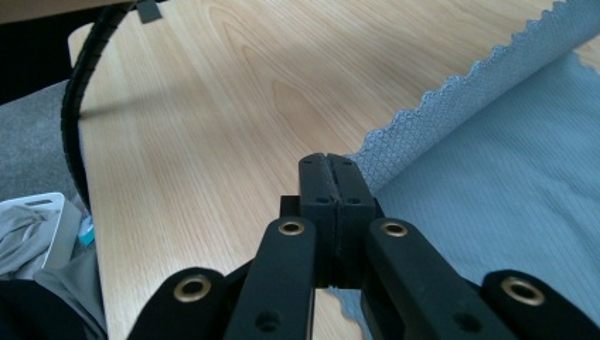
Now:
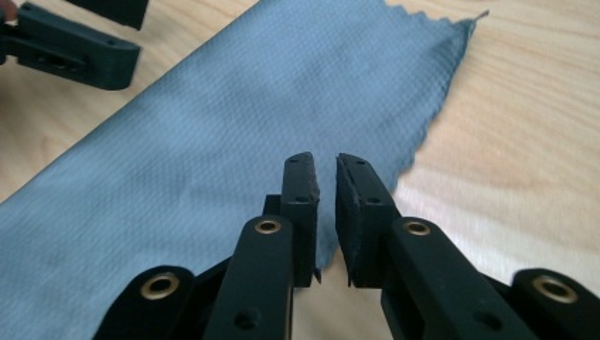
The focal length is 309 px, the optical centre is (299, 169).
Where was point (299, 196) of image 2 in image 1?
on the gripper
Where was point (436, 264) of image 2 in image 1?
on the gripper
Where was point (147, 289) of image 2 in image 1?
on the gripper
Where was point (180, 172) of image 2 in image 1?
hidden
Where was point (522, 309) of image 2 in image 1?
on the gripper
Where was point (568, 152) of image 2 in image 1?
out of view
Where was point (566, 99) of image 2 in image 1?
out of view
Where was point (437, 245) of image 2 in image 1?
on the gripper
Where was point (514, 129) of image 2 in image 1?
out of view
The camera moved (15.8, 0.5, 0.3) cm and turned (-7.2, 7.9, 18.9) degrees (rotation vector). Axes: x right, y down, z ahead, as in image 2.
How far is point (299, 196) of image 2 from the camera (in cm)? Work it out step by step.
Match in image 1: it moves with the camera, so can't triangulate
Depth ~ 8.0 cm
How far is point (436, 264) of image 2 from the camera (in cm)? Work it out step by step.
Match in image 1: it moves with the camera, so can't triangulate
Depth ~ 5.7 cm
